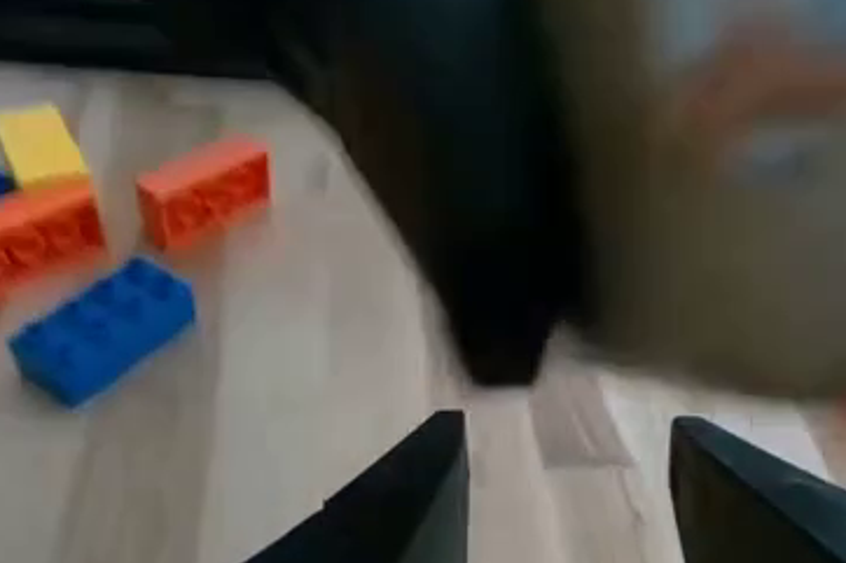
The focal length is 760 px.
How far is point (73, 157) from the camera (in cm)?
35.4
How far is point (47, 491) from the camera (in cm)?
27.0
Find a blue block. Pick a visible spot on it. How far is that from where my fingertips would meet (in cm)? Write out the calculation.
Where the fingertips would meet: pixel (576, 445), depth ≈ 10.9 cm
Blue block: pixel (125, 318), depth ≈ 30.5 cm
Forward = object depth − fingertip depth = 30.5 − 10.9 = 19.6 cm
Right of the fingertips ≈ -16.3 cm
Down from the fingertips ≈ -1.7 cm
Straight-line distance = √(forward² + right² + down²) = √(19.6² + (-16.3)² + (-1.7)²) = 25.5 cm
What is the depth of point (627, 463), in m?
0.323
